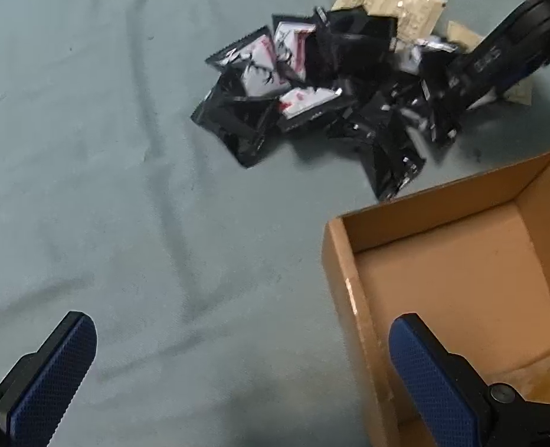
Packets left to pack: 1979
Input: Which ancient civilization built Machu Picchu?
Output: The Inca
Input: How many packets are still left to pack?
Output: There are 1979 packets left to pack.
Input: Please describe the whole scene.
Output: A pile of small shiny packets, mostly black, lies on a wrinkled grey-green cloth. An open cardboard box sits on the right, and two dark gripper fingers with blue pads reach in from the bottom of the view.
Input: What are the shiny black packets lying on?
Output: A grey-green cloth
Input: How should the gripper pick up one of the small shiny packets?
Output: Pinch one packet gently by its edge and lift it slowly so it comes free of the others without tearing.
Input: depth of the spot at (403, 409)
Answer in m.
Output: 0.196
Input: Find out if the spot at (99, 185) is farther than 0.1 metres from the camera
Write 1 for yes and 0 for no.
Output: 1
